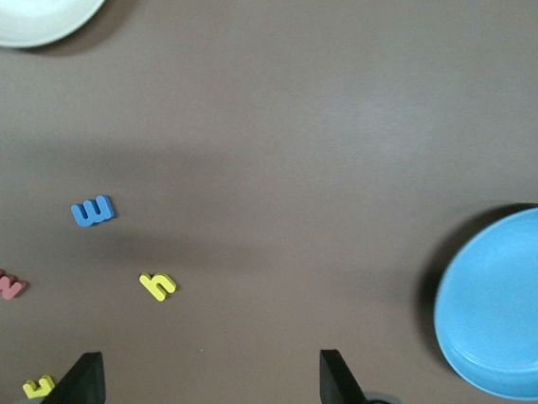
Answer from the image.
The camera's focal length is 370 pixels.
- State the lateral offset of the blue plate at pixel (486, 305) with respect to the gripper tips.
A) left by 263 millimeters B) right by 263 millimeters
- B
- How far ahead along the tool axis is the blue plate from the TCP?
A) 327 millimeters B) 552 millimeters C) 194 millimeters
- C
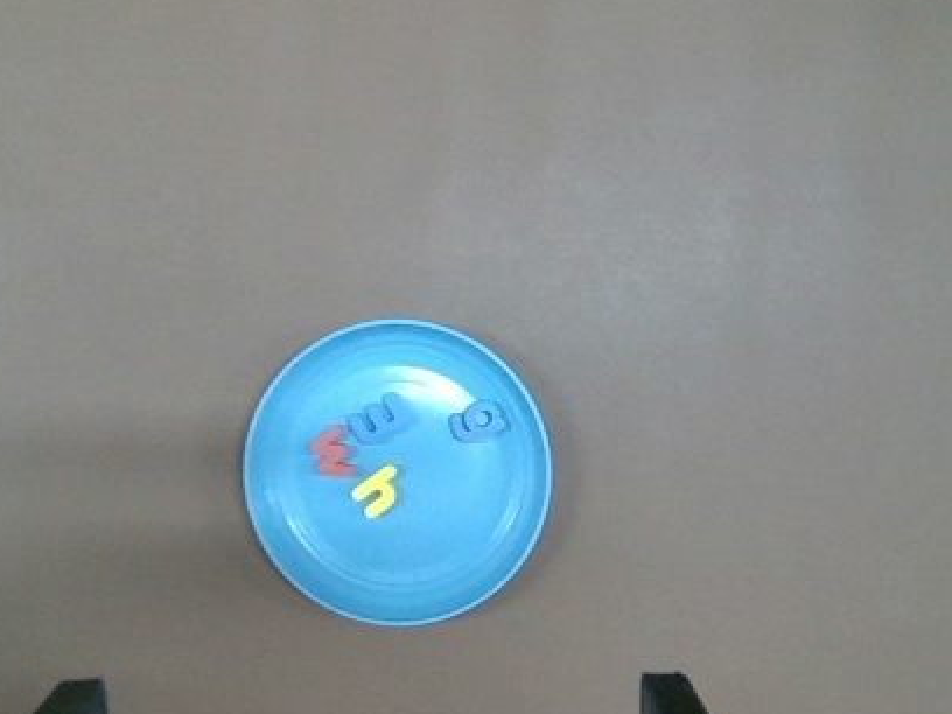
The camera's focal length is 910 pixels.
- How far ahead along the tool axis is the blue plate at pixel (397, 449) from the TCP?
A) 877 millimeters B) 1792 millimeters C) 429 millimeters D) 3664 millimeters
- C
